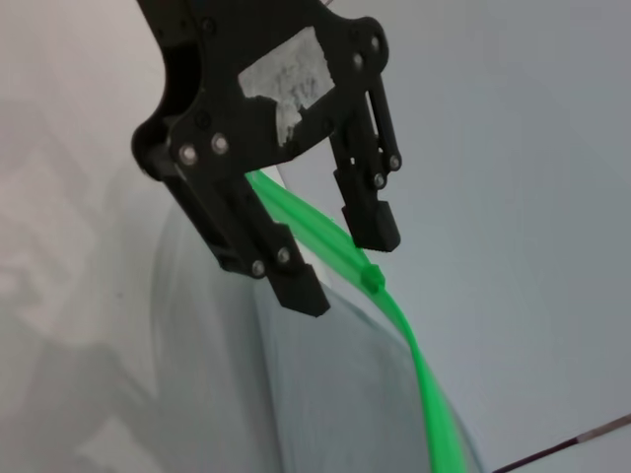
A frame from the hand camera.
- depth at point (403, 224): 480 millimeters
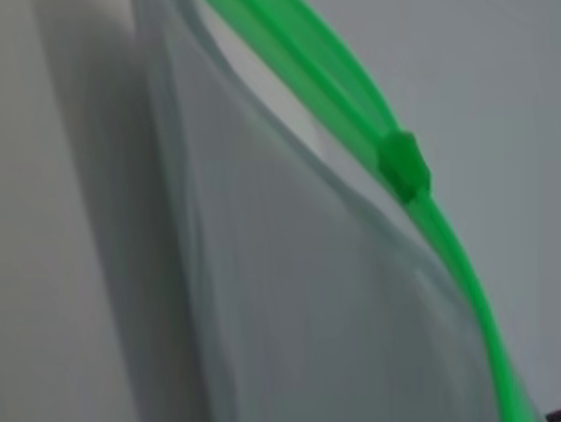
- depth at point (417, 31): 473 millimeters
